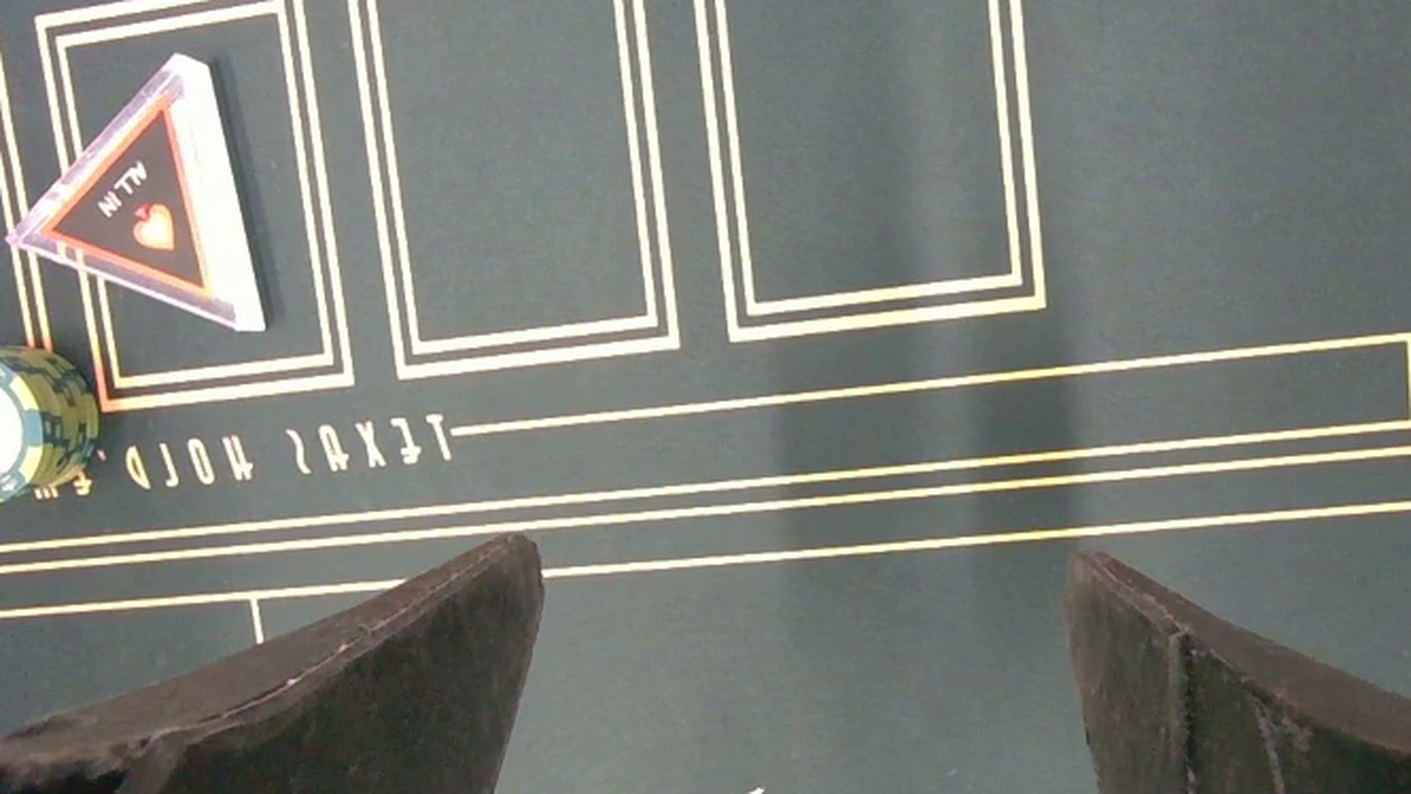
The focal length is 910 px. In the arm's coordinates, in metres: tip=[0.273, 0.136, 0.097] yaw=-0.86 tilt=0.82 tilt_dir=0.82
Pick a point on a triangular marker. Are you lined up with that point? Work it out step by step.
Triangular marker: pixel (132, 221)
Where the gripper would land, going straight down: (851, 501)
Error right in the image ≈ -0.189 m
Error up in the image ≈ 0.074 m
Image right, in the arm's axes = (cos(yaw), sin(yaw)) = (cos(-0.86), sin(-0.86)) = (0.652, -0.758)
Image up, in the arm's axes = (-sin(yaw), cos(yaw)) = (0.758, 0.652)
Move = error right × image right + error up × image up = -0.189 × (0.652, -0.758) + 0.074 × (0.758, 0.652) = (-0.067, 0.192) m
Goal = tip + move = (0.273, 0.136) + (-0.067, 0.192) = (0.206, 0.328) m
Distance to move = √((-0.067)² + 0.192²) = 0.203 m
Lined up (within 0.02 m)? 0.203 ≥ 0.02, so no
